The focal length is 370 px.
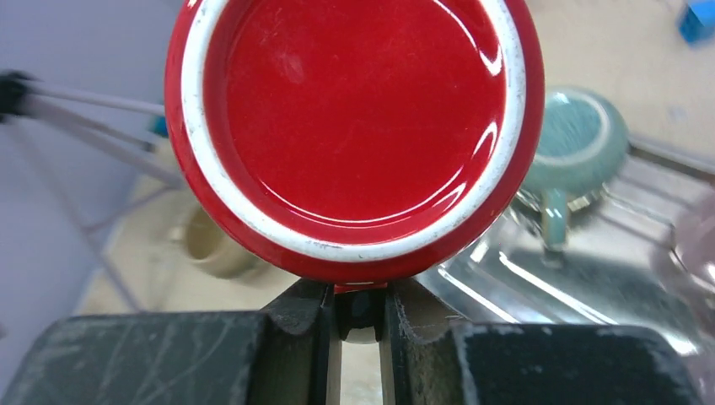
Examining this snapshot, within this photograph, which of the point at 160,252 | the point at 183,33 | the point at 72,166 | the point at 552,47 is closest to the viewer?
the point at 183,33

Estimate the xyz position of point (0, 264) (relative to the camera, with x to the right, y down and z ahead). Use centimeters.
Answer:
(-55.2, 8.6, 54.9)

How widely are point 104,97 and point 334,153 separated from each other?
0.443 meters

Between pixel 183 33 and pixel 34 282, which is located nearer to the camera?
pixel 183 33

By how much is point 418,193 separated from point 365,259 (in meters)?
0.022

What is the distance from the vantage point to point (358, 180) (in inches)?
3.72

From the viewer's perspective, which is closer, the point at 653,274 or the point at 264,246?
the point at 264,246

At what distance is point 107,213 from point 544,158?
0.725 m

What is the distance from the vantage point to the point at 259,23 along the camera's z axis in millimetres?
92

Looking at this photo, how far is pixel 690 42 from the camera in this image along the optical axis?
371mm

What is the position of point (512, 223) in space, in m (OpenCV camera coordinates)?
(0.152, 0.016, 0.377)

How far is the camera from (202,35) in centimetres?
8.5

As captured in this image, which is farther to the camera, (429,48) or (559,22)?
(559,22)

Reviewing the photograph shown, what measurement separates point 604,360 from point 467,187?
0.193 feet

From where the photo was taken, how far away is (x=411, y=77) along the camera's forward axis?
3.69 inches

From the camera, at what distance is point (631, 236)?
331 millimetres

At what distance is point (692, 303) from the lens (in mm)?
297

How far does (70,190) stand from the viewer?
615mm

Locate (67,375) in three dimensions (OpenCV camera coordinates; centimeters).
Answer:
(-2.7, 1.5, 3.3)

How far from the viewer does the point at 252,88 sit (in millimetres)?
94

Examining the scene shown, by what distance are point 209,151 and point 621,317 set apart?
36.0cm

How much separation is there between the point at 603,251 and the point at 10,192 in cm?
79.1

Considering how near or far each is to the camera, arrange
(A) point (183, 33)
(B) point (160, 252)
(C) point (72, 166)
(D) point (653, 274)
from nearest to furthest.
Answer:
(A) point (183, 33), (D) point (653, 274), (B) point (160, 252), (C) point (72, 166)
